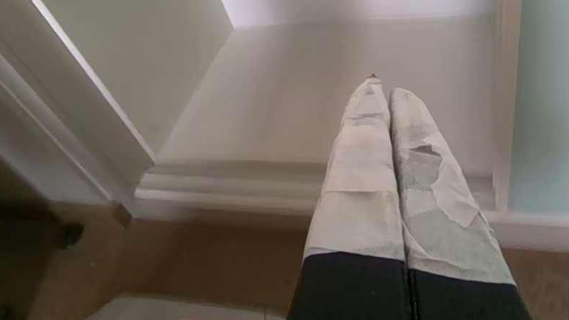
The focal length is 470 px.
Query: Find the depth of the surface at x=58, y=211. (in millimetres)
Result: 1143 millimetres
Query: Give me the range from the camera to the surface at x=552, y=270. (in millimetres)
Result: 764 millimetres
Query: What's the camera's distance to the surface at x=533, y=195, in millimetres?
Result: 697 millimetres
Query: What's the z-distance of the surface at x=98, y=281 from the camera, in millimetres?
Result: 1034 millimetres
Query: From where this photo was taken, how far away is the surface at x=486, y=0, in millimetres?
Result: 1010 millimetres
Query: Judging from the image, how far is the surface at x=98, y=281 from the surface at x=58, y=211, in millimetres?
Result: 217 millimetres
